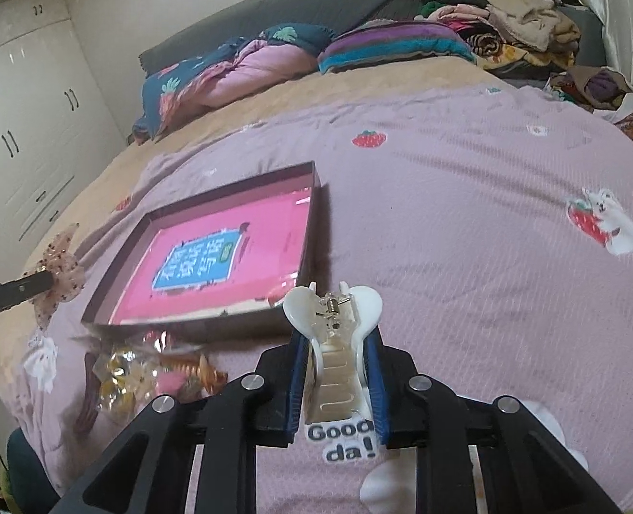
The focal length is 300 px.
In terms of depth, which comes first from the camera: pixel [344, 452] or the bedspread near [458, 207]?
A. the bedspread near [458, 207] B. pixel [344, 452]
B. pixel [344, 452]
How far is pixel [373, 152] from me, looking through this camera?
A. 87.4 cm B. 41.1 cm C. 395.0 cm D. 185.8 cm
B. 41.1 cm
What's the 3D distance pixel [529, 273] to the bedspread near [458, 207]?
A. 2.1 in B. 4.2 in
B. 4.2 in
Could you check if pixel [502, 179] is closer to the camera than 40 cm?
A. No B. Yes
B. Yes
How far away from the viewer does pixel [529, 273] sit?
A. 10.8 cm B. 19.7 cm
B. 19.7 cm
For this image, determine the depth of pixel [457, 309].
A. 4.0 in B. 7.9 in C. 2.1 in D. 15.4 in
B. 7.9 in
